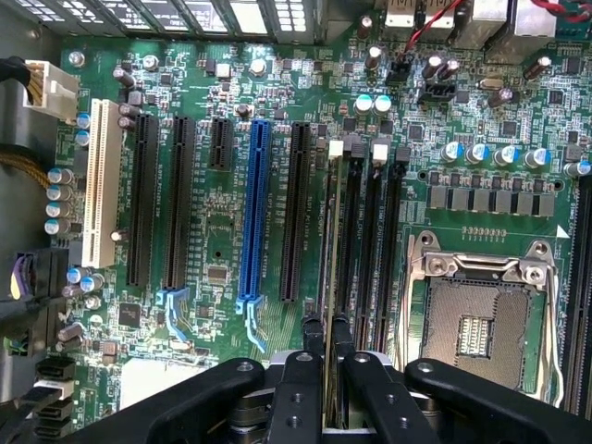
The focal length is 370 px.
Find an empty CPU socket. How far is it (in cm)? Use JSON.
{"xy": [481, 319], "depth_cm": 18.3}
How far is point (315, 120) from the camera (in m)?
0.19
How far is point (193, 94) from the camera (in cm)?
19.3
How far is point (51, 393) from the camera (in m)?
0.19
